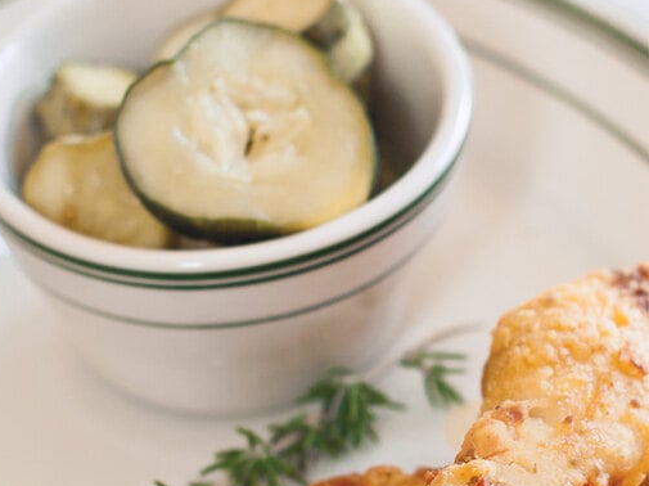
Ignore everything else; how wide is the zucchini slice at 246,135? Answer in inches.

1.8 inches

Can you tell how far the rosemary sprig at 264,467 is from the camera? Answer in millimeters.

266 millimeters

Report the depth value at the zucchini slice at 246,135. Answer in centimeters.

27.4 centimeters

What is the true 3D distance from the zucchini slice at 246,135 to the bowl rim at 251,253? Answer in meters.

0.031 meters

